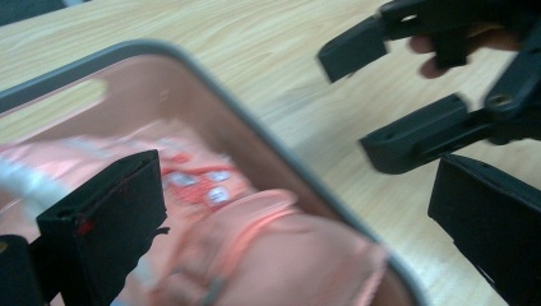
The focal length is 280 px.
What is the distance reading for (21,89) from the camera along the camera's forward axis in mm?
175

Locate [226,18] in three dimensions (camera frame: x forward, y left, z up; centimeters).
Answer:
(36.3, 5.8, 17.8)

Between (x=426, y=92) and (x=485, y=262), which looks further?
(x=426, y=92)

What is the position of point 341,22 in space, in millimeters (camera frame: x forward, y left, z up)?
(394, -101, 187)

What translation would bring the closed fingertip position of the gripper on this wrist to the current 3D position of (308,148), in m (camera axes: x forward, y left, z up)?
(0.170, -0.029, 0.012)

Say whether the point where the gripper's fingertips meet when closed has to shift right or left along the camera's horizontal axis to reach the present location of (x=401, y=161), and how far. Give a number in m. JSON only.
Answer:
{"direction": "right", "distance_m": 0.046}

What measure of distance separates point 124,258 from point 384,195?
0.25 m

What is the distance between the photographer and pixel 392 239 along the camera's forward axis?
9.89 inches

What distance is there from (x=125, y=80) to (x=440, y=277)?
0.31m

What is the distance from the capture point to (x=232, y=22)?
1.186 feet

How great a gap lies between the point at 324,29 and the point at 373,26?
9.57 inches

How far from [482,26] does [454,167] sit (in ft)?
0.37

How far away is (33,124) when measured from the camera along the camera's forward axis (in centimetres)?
25.1

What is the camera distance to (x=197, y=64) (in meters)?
0.20

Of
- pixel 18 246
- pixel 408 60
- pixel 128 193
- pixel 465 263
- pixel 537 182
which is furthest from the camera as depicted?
pixel 408 60

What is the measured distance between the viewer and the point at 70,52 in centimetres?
29.8

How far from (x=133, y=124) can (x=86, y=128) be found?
0.133 feet

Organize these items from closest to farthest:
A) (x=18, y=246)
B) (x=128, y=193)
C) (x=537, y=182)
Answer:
1. (x=18, y=246)
2. (x=128, y=193)
3. (x=537, y=182)

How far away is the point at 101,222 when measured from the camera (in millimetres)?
63

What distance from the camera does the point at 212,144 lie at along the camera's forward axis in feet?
0.83

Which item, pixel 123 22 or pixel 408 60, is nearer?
pixel 123 22

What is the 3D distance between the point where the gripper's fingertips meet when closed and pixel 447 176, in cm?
5.3

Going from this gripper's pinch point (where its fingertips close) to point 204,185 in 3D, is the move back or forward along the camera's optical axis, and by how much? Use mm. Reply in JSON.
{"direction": "forward", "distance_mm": 56}

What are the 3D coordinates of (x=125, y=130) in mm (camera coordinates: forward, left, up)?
(251, 132, 21)

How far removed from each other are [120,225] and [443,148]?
11.7 centimetres

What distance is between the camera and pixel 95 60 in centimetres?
19.2

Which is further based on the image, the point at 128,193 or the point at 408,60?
the point at 408,60
